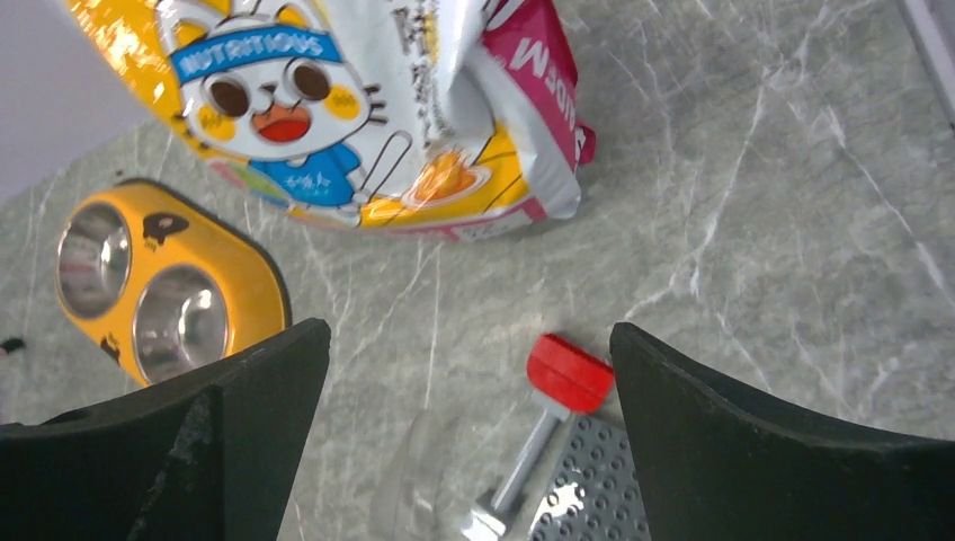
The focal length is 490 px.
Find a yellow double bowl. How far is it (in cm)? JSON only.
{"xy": [170, 286], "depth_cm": 53.1}
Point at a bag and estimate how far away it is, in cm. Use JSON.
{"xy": [376, 109], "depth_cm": 29.0}
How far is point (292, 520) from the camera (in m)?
0.490
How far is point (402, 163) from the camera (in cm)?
31.5
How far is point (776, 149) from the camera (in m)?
0.356
